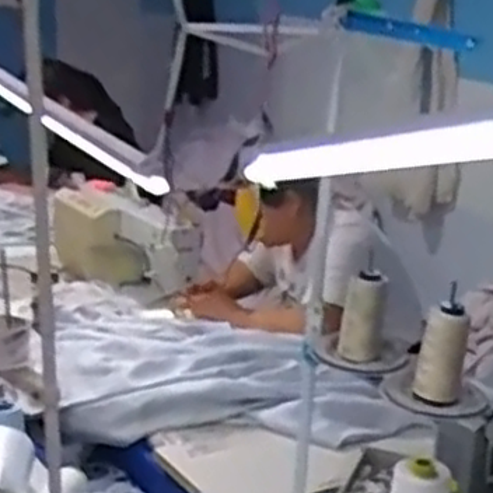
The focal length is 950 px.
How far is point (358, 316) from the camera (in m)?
1.137
